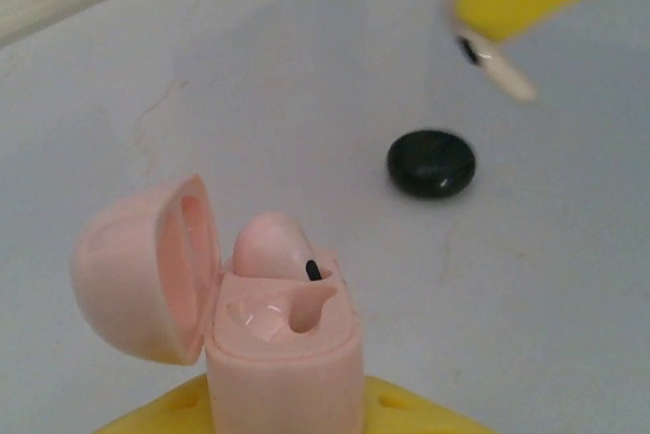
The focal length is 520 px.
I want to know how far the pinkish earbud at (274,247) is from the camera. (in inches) I'd say 3.3 in.
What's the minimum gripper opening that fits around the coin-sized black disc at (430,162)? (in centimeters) It measures about 4.8 cm.
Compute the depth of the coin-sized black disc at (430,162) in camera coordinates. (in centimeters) Its depth is about 28.4 cm.
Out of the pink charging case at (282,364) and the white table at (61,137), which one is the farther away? Farther: the white table
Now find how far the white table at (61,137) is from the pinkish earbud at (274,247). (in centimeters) Looks like 33.9 cm.
